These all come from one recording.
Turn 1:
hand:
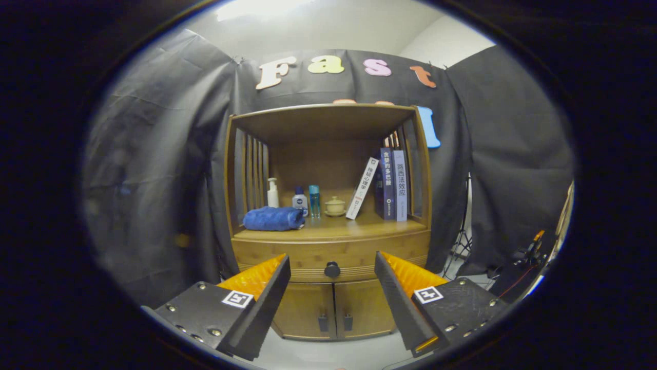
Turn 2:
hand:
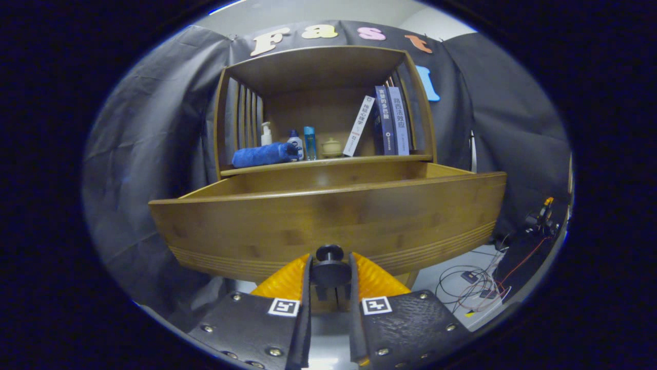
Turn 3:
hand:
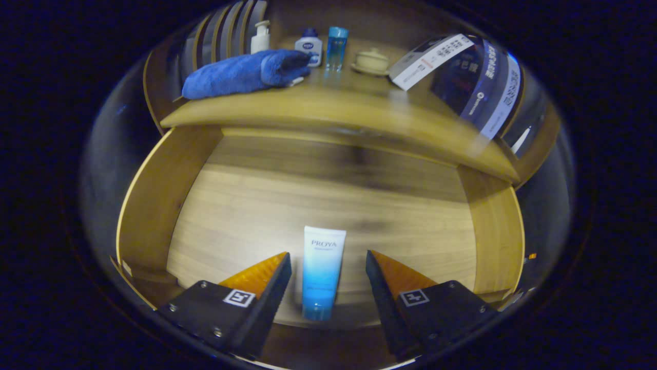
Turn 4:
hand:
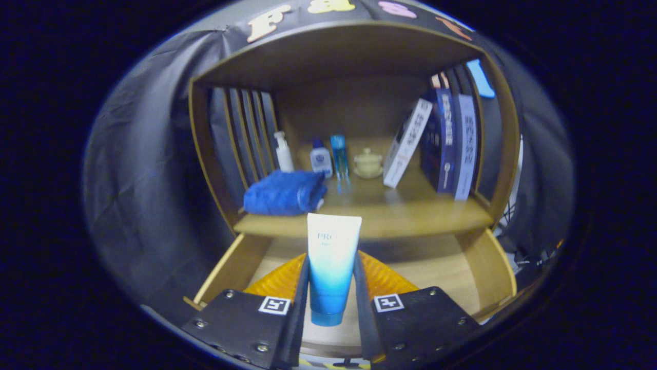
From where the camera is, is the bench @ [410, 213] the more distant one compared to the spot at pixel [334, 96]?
No.
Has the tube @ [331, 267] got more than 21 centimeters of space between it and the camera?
No.
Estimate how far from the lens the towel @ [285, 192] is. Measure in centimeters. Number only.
32.4
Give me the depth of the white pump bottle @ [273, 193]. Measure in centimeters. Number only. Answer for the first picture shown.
63.4
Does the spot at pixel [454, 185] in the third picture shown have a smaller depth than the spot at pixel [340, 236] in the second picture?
No.
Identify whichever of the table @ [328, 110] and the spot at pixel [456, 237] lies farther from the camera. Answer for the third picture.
spot at pixel [456, 237]
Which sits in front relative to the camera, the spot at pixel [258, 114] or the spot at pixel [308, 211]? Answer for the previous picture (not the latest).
spot at pixel [258, 114]
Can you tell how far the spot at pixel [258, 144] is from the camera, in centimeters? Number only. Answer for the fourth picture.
41.8
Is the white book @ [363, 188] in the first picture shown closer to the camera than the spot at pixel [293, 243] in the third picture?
No.
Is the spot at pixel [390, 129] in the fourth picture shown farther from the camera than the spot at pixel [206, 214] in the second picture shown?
Yes.
